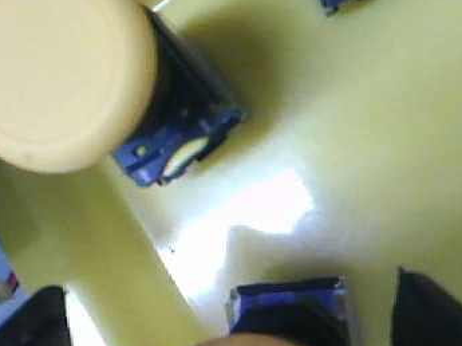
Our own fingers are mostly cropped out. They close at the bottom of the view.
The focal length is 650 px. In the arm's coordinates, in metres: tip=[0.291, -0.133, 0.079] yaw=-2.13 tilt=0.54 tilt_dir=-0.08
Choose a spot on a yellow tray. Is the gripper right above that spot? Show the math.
Yellow tray: pixel (454, 129)
Spot straight below the gripper: (238, 330)
Gap right in the picture ~ 0.043 m
Gap up in the picture ~ 0.042 m
Picture right, in the arm's axes = (cos(yaw), sin(yaw)) = (cos(-2.13), sin(-2.13)) = (-0.531, -0.848)
Picture up, in the arm's axes = (-sin(yaw), cos(yaw)) = (0.848, -0.531)
Move = gap right * picture right + gap up * picture up = 0.043 * (-0.531, -0.848) + 0.042 * (0.848, -0.531) = (0.013, -0.059) m
New position = tip + move = (0.291, -0.133) + (0.013, -0.059) = (0.304, -0.192) m
Length of the move = sqrt(0.013**2 + (-0.059)**2) = 0.060 m
Lined up (within 0.02 m)? 0.060 >= 0.02, so no
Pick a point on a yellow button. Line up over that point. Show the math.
Yellow button: pixel (56, 44)
Spot straight below the gripper: (238, 330)
Gap right in the picture ~ -0.027 m
Gap up in the picture ~ 0.051 m
Picture right, in the arm's axes = (cos(yaw), sin(yaw)) = (cos(-2.13), sin(-2.13)) = (-0.531, -0.848)
Picture up, in the arm's axes = (-sin(yaw), cos(yaw)) = (0.848, -0.531)
Move = gap right * picture right + gap up * picture up = -0.027 * (-0.531, -0.848) + 0.051 * (0.848, -0.531) = (0.058, -0.004) m
New position = tip + move = (0.291, -0.133) + (0.058, -0.004) = (0.349, -0.137) m
Length of the move = sqrt(0.058**2 + (-0.004)**2) = 0.058 m
Lined up before moving (within 0.02 m)? 0.058 >= 0.02, so no
